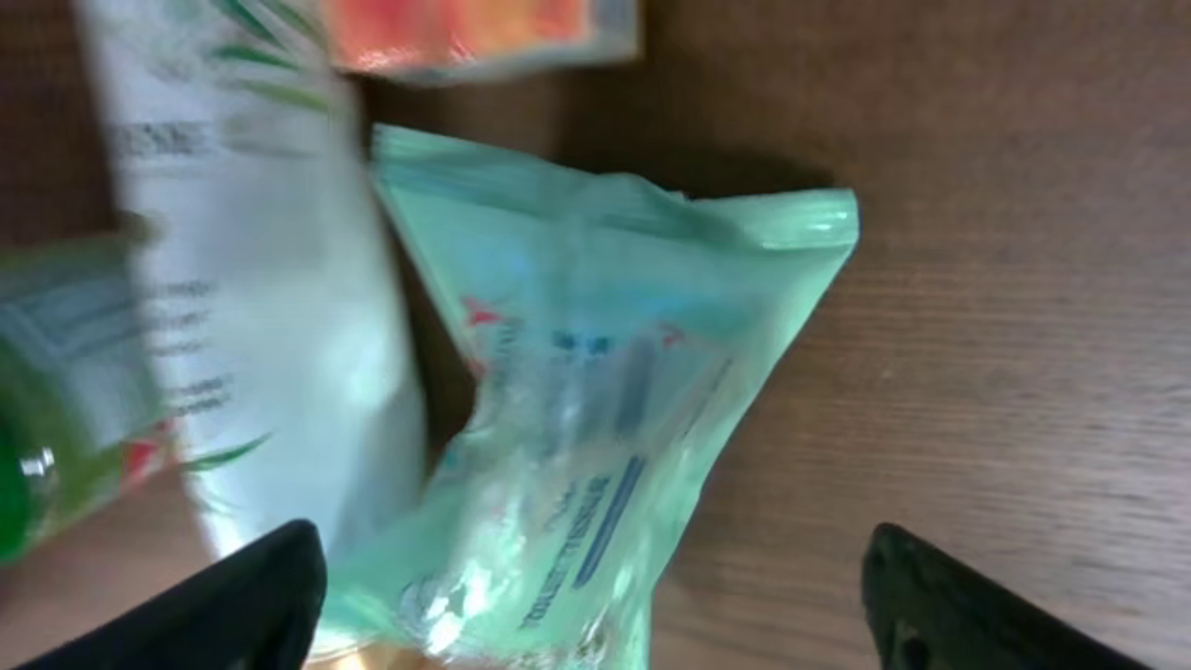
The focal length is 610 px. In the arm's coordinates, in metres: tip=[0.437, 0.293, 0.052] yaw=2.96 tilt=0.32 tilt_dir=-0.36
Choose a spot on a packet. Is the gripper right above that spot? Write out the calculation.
Packet: at (626, 294)
Where the gripper would land: (608, 514)
Error right in the image ≈ -0.001 m
Error up in the image ≈ 0.036 m
Image right, in the arm's axes = (cos(yaw), sin(yaw)) = (cos(2.96), sin(2.96)) = (-0.984, 0.181)
Image up, in the arm's axes = (-sin(yaw), cos(yaw)) = (-0.181, -0.984)
Move = error right * image right + error up * image up = -0.001 * (-0.984, 0.181) + 0.036 * (-0.181, -0.984) = (-0.006, -0.036) m
Goal = tip + move = (0.437, 0.293) + (-0.006, -0.036) = (0.431, 0.257) m
Length of the move = sqrt((-0.006)^2 + (-0.036)^2) = 0.036 m
Lined up (within 0.02 m)? 0.036 >= 0.02, so no
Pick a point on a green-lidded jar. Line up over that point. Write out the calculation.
Green-lidded jar: at (84, 434)
Where the gripper would land: (608, 514)
Error right in the image ≈ -0.119 m
Error up in the image ≈ -0.004 m
Image right, in the arm's axes = (cos(yaw), sin(yaw)) = (cos(2.96), sin(2.96)) = (-0.984, 0.181)
Image up, in the arm's axes = (-sin(yaw), cos(yaw)) = (-0.181, -0.984)
Move = error right * image right + error up * image up = -0.119 * (-0.984, 0.181) + (-0.004) * (-0.181, -0.984) = (0.118, -0.018) m
Goal = tip + move = (0.437, 0.293) + (0.118, -0.018) = (0.555, 0.275) m
Length of the move = sqrt(0.118^2 + (-0.018)^2) = 0.119 m
Lined up before the move (within 0.02 m)? 0.119 >= 0.02, so no
